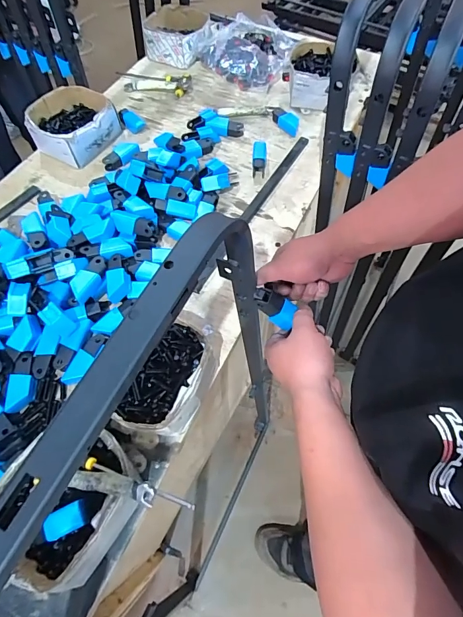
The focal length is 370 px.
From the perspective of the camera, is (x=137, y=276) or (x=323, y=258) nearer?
(x=323, y=258)

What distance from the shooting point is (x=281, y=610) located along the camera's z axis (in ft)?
3.520

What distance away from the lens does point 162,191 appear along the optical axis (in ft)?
2.267

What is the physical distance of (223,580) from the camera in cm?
110.6

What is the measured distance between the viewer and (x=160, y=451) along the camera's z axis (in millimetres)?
545

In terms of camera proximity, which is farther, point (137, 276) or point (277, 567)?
point (277, 567)

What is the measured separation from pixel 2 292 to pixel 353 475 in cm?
58.3

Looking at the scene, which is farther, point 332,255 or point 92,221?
point 92,221

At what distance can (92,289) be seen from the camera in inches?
24.26

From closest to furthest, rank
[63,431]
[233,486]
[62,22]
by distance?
1. [63,431]
2. [62,22]
3. [233,486]

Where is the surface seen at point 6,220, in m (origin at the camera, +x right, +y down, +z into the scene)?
(-0.456, -0.182, 0.737)

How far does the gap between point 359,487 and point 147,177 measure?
1.993 feet

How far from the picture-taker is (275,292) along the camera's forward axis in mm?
503

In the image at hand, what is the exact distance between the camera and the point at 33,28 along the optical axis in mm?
807

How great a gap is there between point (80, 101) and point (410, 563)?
1005 millimetres

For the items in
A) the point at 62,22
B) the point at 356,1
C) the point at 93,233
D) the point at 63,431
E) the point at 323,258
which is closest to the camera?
the point at 63,431

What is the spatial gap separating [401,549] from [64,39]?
105.6 centimetres

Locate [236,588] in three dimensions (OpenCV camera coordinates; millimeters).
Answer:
(15, 776, 1100)

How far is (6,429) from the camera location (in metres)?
0.542

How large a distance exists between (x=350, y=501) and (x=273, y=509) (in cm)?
97.1

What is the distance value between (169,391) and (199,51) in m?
0.914

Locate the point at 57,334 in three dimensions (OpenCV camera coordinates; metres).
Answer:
(-0.274, 0.039, 0.585)

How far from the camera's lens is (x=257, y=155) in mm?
759
